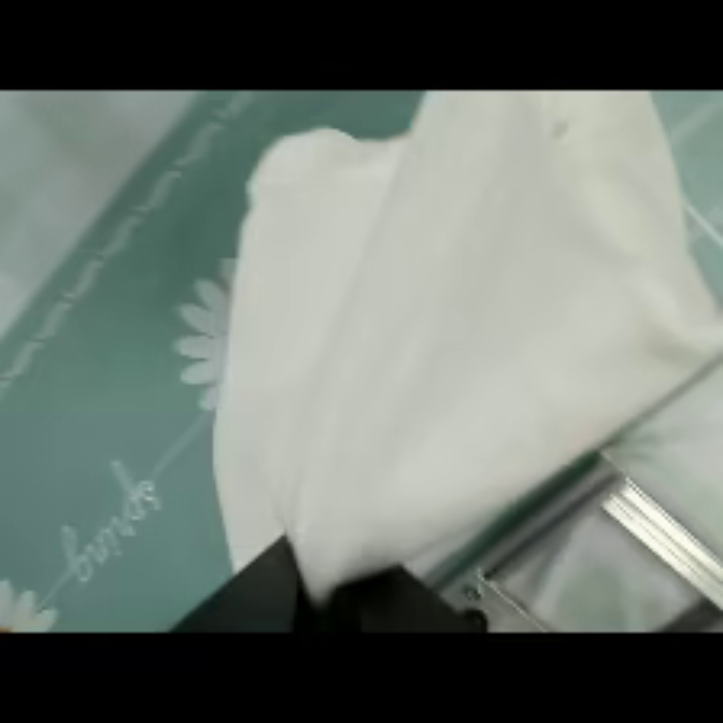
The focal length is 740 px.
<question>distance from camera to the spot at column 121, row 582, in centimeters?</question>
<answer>Somewhere near 54.3 centimeters.</answer>
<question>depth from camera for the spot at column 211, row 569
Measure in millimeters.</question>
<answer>528 millimeters, roughly.</answer>
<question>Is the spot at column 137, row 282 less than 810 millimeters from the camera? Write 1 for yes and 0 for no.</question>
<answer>1</answer>
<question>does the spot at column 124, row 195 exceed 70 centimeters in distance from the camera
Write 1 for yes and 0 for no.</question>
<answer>0</answer>
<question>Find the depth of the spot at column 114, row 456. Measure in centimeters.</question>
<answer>About 51.4 centimeters from the camera.</answer>
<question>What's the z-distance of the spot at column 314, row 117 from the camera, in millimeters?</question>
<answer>The depth is 427 millimeters.</answer>
